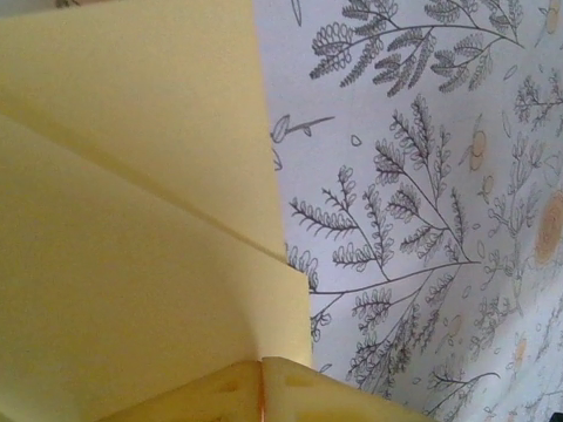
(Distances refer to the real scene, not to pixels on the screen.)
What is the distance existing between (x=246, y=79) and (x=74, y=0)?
0.028 metres

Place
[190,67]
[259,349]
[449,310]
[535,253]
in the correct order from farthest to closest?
[535,253] → [449,310] → [259,349] → [190,67]

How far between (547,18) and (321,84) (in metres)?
0.129

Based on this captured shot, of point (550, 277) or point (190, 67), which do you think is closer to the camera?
point (190, 67)

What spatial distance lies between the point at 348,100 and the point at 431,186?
50 millimetres

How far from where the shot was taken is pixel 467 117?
0.150 m

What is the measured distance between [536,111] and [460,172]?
0.064m

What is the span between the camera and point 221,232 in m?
0.077

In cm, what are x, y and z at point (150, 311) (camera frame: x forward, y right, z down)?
(7.1, -2.1, 1.6)

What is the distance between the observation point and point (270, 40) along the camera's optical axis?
3.45 inches

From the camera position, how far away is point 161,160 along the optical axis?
0.067 m

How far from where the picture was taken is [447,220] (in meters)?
0.155

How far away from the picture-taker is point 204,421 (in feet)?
0.230

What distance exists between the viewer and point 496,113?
0.541 ft

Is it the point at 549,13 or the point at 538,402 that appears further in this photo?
the point at 538,402

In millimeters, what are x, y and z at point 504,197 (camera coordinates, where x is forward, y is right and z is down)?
(186, 89, -5)

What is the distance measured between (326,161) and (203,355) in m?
0.051

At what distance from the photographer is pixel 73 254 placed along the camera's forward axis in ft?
0.197

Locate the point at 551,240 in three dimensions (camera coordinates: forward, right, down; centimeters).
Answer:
(24.4, 14.0, 1.6)

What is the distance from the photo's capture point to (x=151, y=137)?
6.5 cm

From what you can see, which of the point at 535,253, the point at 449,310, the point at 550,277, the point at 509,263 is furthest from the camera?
the point at 550,277

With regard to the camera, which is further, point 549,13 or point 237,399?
point 549,13

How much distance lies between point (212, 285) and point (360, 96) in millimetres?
60
